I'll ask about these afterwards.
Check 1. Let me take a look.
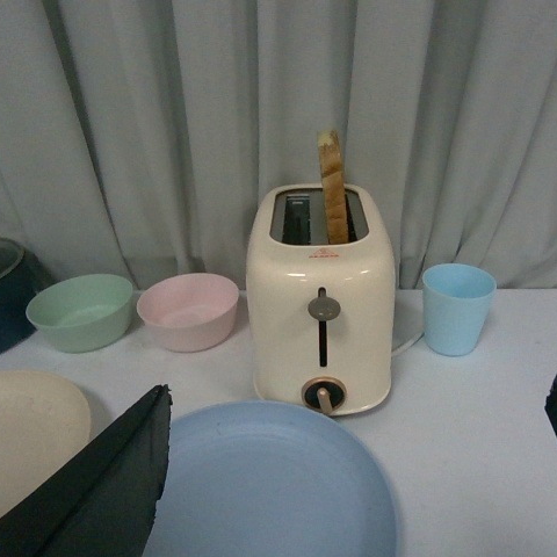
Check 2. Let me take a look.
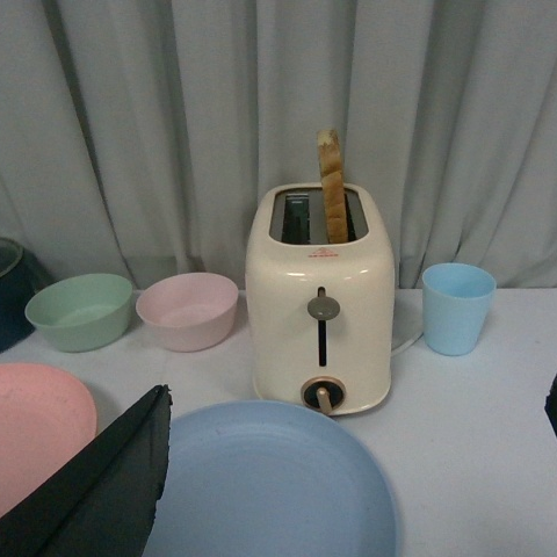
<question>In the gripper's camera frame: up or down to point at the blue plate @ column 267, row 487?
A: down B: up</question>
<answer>A</answer>
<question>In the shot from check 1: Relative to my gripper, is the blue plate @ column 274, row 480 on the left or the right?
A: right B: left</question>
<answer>B</answer>
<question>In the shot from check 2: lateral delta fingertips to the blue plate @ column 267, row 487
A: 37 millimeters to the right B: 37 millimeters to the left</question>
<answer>B</answer>
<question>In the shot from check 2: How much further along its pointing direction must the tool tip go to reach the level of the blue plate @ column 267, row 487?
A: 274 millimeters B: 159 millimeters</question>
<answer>B</answer>
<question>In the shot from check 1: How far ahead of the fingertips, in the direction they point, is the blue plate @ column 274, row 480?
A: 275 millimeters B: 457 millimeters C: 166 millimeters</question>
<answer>C</answer>
